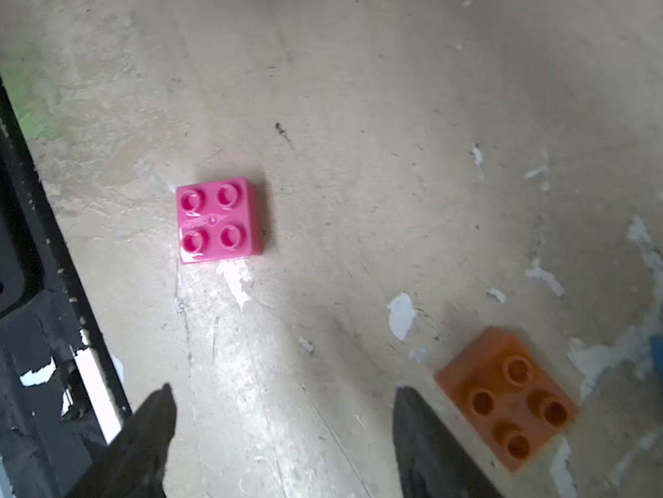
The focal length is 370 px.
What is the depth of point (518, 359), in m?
0.13
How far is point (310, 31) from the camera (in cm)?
18.4
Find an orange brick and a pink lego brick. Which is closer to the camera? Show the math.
Orange brick: at (512, 401), depth ≈ 13.1 cm
Pink lego brick: at (219, 234), depth ≈ 15.3 cm
Comparison: 13.1 < 15.3
Closer to the camera: orange brick
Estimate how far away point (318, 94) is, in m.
0.18
